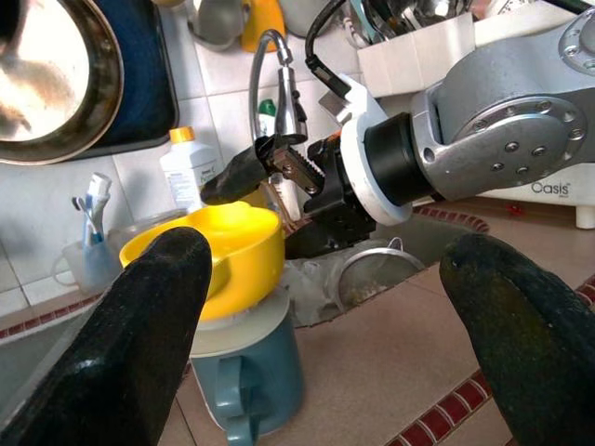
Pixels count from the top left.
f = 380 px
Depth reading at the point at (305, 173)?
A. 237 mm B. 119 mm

A. 237 mm

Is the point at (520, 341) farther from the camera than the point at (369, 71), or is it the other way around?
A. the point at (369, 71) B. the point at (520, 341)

A. the point at (369, 71)

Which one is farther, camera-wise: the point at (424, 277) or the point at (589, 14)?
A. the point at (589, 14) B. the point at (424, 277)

B. the point at (424, 277)

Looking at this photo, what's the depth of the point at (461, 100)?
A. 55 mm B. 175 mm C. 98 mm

B. 175 mm

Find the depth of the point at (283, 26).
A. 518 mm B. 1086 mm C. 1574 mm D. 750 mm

D. 750 mm

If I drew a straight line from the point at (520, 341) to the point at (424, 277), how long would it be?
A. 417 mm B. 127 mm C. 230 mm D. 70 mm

A. 417 mm

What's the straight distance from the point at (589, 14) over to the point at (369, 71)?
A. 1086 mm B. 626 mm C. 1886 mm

B. 626 mm

